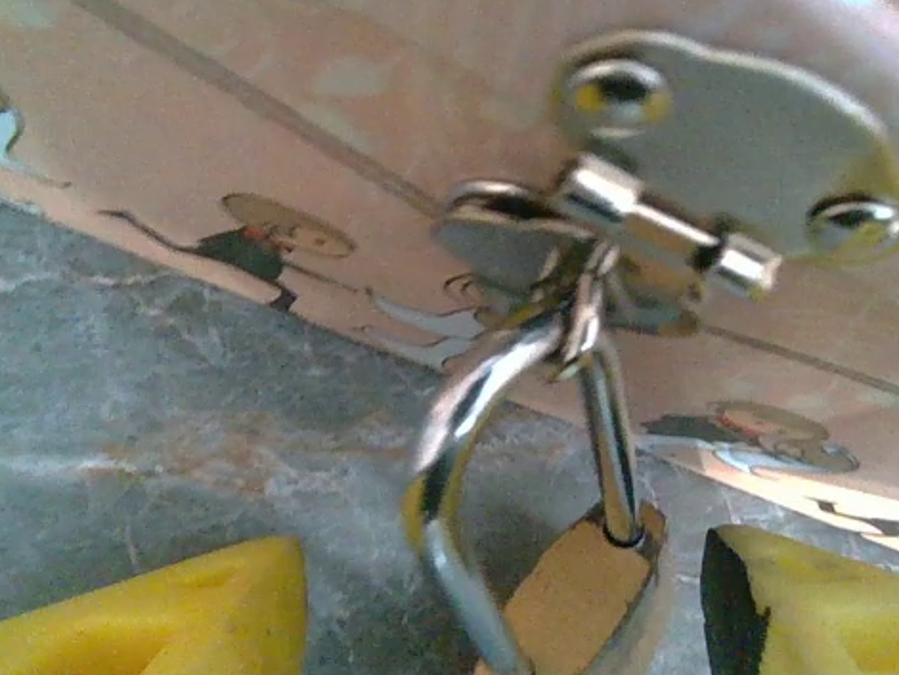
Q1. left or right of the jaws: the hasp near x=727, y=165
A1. Right.

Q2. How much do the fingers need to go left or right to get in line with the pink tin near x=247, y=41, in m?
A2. Left 0.016 m.

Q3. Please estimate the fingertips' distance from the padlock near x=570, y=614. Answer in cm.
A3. 0.9 cm.

